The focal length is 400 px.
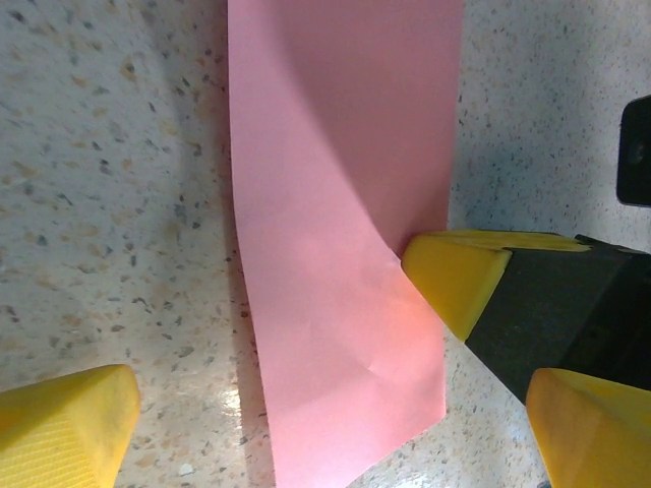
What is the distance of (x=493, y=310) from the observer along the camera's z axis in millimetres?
131

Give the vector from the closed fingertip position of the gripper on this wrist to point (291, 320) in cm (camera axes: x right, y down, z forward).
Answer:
(-1.3, -0.8, 4.4)

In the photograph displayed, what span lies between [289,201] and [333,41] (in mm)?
56

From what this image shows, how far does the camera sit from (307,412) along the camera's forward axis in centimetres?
14.6

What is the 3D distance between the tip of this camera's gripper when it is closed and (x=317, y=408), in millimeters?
62

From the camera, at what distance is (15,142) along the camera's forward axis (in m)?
0.089

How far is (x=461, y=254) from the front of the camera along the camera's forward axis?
0.452ft

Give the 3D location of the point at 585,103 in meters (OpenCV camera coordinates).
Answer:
(0.160, -0.086, 0.241)

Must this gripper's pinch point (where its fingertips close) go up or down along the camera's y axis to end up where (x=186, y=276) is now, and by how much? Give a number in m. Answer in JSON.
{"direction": "up", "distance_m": 0.025}

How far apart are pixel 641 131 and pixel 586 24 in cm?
12.1

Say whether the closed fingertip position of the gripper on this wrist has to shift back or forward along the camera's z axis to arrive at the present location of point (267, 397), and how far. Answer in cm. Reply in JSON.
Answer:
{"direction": "forward", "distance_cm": 4.3}

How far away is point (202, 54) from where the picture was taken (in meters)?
0.109

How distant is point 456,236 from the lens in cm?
15.6

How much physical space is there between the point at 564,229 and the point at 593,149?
2.32 inches

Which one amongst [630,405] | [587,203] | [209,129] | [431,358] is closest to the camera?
[630,405]

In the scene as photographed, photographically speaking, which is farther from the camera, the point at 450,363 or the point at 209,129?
the point at 450,363

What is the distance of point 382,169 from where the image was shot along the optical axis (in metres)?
0.152

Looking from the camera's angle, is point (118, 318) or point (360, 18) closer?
point (118, 318)

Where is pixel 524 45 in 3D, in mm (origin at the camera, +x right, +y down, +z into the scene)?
(100, -100, 197)

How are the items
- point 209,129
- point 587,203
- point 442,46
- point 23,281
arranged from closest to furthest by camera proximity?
point 23,281, point 209,129, point 442,46, point 587,203

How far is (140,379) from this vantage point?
111 mm

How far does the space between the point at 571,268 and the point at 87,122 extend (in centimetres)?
14.4

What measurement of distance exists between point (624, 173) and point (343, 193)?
11.7 cm

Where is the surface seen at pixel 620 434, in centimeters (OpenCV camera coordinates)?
(4.9, 3.2, 6.5)

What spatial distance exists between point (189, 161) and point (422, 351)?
128 mm

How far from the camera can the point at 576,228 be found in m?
0.255

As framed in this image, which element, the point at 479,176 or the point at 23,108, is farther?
the point at 479,176
